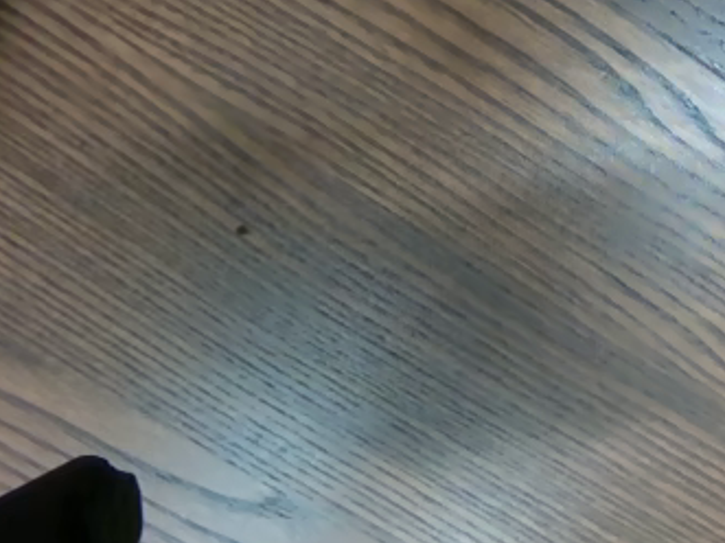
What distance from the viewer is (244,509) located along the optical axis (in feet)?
0.725

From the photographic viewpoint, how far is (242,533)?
8.79 inches

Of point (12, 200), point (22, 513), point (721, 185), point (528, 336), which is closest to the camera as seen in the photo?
point (22, 513)

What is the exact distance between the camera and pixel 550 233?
180mm

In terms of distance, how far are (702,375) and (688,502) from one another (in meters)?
0.039

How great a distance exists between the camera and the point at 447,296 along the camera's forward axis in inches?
7.50

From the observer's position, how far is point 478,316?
190 mm

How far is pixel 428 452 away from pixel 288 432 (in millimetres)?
41

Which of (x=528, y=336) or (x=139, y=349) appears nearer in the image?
(x=528, y=336)

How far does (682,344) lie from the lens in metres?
0.180

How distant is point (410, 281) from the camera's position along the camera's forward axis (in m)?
0.192

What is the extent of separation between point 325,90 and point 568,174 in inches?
2.58

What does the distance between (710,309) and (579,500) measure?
0.217ft

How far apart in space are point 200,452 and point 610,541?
122 mm

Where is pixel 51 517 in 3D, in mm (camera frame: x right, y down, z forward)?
(-35, 28, 88)

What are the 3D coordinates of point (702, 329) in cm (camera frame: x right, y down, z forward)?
(9.0, 1.6, 17.8)

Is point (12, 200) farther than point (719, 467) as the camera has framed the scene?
Yes

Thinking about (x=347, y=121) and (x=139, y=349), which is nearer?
(x=347, y=121)

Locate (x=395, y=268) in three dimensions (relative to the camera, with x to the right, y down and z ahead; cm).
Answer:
(1.0, -0.1, 19.2)

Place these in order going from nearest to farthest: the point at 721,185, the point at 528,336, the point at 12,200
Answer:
the point at 721,185 → the point at 528,336 → the point at 12,200

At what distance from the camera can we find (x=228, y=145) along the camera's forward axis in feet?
0.632

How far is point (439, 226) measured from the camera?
0.611ft

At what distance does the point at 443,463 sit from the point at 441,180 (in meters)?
0.081
